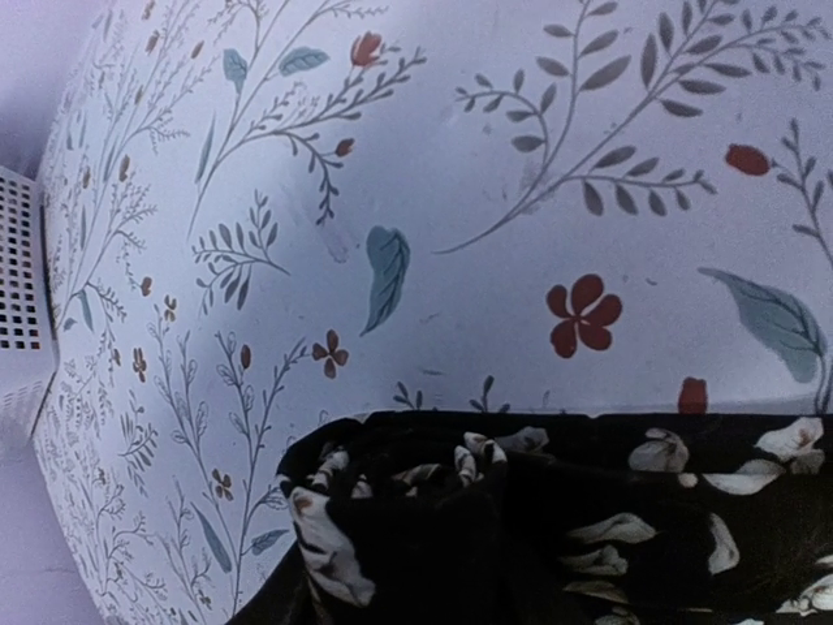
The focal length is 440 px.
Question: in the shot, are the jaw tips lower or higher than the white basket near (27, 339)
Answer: The jaw tips are lower in the shot.

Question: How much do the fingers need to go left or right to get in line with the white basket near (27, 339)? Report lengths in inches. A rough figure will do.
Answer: To line the gripper up with the white basket near (27, 339), it needs to move 12 inches to the left.

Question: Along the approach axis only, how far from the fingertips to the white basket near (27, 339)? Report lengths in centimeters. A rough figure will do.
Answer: Along the tool axis, the white basket near (27, 339) sits beyond the tool tip by 15 centimeters.

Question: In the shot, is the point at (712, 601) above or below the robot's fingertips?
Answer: The point at (712, 601) appears below the robot's fingertips in the shot.

